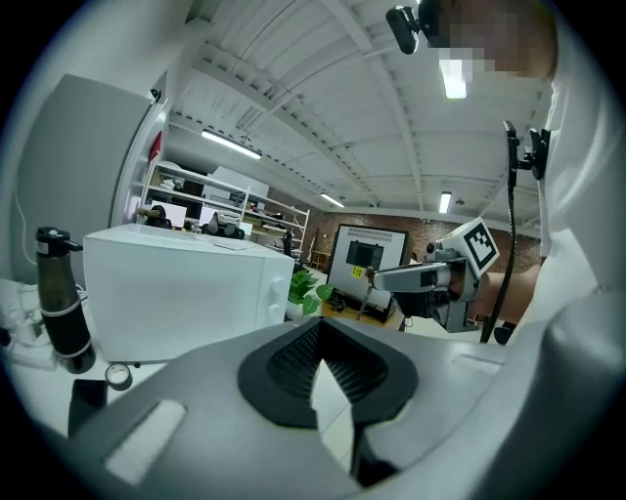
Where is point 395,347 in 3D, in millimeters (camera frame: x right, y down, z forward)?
(38, 47, 58)

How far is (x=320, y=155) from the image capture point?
9.580ft

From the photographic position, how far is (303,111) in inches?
68.76

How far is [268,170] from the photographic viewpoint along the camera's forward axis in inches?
146.01

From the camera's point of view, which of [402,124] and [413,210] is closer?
[402,124]

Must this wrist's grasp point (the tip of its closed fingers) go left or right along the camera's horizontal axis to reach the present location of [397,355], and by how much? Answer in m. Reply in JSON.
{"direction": "right", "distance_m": 0.028}

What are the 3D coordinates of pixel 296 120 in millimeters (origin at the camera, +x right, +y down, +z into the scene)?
(-308, -2080, 1932)

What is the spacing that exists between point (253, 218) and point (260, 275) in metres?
3.210

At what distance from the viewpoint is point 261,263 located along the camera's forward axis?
1.080 feet

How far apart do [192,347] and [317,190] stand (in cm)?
491.4

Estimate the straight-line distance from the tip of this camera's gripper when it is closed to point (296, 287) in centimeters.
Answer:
49.1

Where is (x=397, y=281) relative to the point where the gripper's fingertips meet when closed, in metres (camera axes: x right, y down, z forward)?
(0.101, -0.010, 0.071)

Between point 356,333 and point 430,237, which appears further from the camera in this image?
point 430,237

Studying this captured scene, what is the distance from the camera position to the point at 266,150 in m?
3.004

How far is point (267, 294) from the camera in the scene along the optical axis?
355 millimetres

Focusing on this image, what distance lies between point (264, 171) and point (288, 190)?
94.3 centimetres

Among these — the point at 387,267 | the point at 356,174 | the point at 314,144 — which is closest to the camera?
the point at 387,267

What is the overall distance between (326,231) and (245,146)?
155.47 inches

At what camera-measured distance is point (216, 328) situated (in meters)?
0.266

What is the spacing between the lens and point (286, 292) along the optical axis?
0.399 metres

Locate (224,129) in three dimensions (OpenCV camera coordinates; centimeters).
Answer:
(-185.3, -243.7, 222.3)

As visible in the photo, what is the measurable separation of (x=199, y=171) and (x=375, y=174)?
4864 millimetres

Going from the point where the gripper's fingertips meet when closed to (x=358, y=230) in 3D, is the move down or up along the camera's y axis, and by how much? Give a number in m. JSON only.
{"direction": "up", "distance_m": 0.160}

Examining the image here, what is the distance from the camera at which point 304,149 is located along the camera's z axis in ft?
9.177

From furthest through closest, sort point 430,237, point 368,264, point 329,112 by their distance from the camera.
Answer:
point 430,237 → point 329,112 → point 368,264

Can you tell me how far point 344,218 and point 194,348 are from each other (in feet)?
17.886

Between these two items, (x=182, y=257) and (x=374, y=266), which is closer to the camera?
(x=182, y=257)
